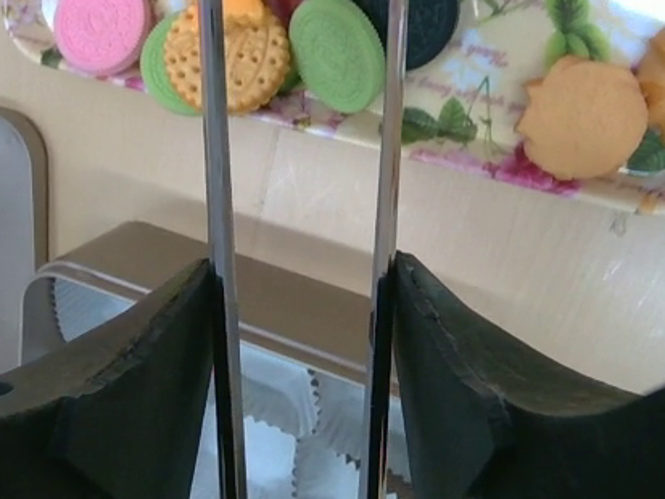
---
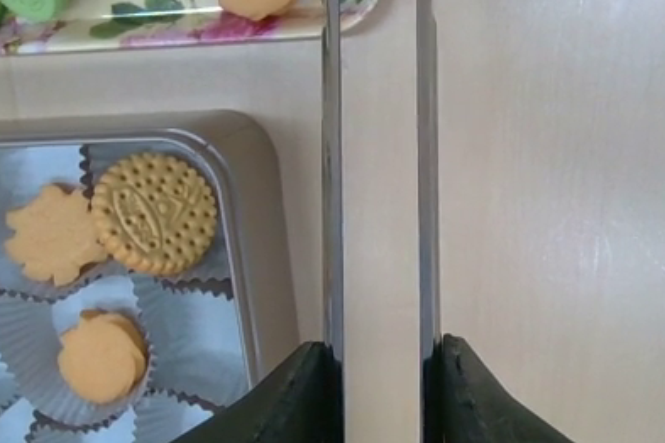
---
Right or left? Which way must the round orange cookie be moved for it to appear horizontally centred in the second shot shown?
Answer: right
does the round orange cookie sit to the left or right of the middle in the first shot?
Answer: right
